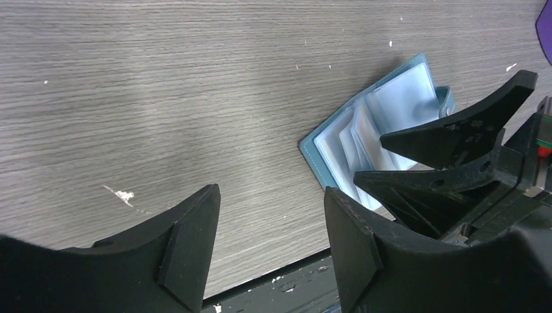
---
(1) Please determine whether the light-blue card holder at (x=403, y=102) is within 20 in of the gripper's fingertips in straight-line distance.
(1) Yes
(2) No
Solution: 1
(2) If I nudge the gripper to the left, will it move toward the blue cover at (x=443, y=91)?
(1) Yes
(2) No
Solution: 2
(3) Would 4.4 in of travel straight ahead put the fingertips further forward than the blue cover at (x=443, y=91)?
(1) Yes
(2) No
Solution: 2
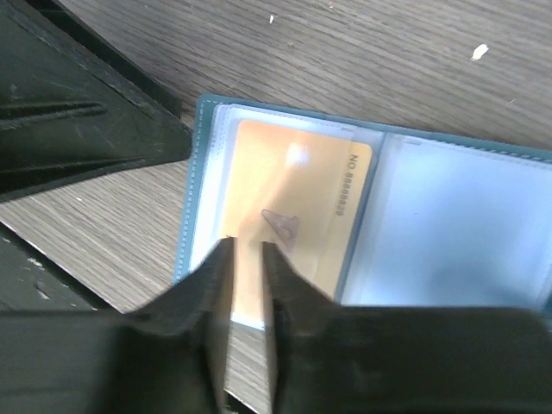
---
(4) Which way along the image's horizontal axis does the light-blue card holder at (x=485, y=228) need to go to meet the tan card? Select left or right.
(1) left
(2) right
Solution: 1
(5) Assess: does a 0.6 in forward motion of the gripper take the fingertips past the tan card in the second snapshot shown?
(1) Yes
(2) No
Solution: 2
